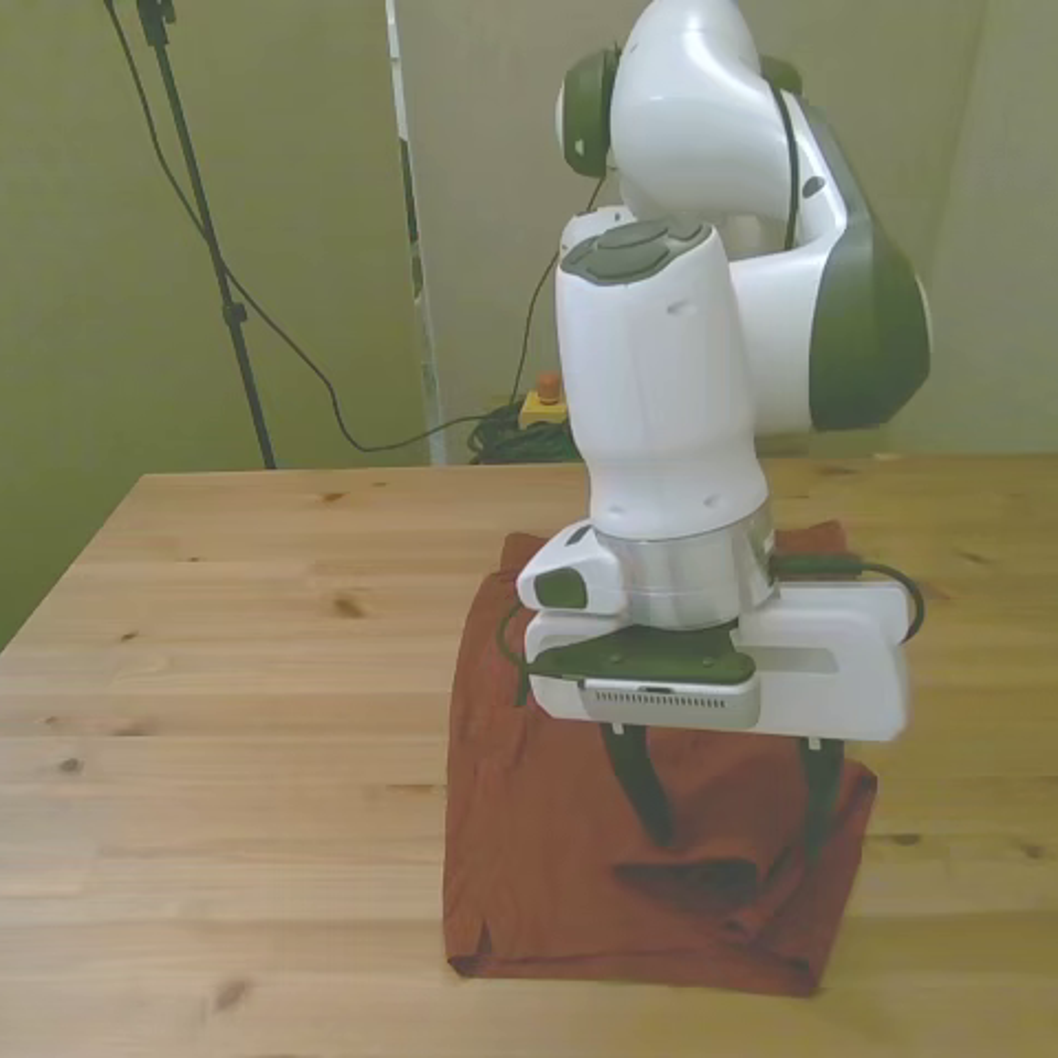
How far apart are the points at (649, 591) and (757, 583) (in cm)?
5.2
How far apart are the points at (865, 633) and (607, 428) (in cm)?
15.3
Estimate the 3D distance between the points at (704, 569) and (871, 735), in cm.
12.1
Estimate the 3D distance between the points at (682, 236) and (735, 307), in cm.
3.8
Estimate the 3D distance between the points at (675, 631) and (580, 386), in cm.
13.2
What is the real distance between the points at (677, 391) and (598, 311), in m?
0.048
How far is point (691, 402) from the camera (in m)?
0.373
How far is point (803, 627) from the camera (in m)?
0.414
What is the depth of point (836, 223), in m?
0.472
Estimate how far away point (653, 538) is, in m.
0.399
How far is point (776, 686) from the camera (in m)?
0.435
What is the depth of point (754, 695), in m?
0.442
